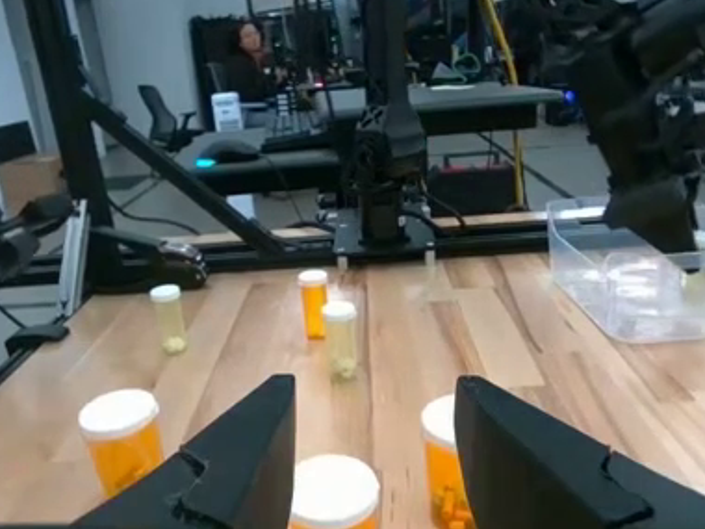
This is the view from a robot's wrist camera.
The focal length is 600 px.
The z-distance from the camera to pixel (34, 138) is one hundred seventy-eight inches.
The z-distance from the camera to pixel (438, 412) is twelve inches.
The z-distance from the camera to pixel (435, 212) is thirty-three inches.
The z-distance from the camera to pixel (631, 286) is twenty inches.
